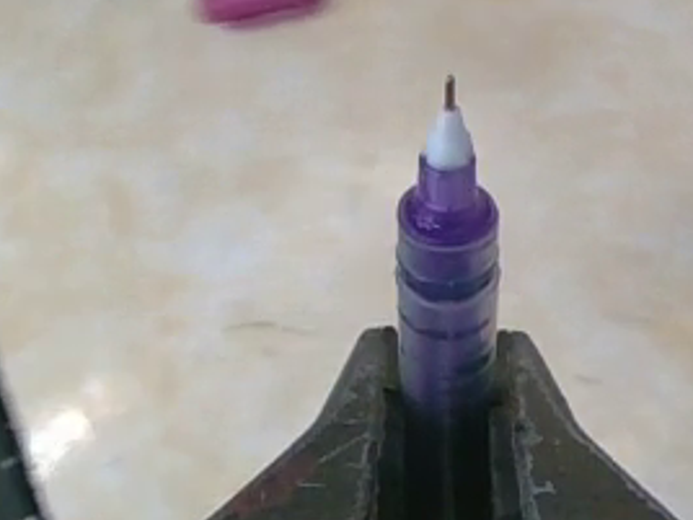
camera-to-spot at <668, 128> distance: 27.2 cm
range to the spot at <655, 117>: 27.4 cm
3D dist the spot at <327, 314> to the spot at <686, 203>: 10.6 cm
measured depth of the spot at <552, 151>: 28.9 cm
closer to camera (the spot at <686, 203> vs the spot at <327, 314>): the spot at <686, 203>
